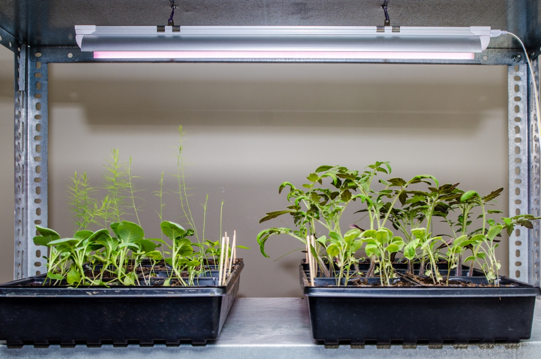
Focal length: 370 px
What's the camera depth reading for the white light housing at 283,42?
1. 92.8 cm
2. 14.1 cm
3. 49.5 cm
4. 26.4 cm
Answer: 3
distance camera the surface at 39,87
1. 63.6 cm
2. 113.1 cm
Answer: 1
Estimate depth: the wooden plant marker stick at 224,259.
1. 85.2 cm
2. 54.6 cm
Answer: 2
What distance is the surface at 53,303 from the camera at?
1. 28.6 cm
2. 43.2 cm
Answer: 2
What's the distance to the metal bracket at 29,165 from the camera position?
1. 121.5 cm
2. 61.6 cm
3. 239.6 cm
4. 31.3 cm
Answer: 2
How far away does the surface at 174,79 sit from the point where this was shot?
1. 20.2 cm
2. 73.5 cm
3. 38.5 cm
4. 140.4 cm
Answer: 2
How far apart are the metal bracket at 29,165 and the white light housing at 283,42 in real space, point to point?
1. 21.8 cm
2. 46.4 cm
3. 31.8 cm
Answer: 2
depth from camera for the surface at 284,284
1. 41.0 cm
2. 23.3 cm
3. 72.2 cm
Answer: 3
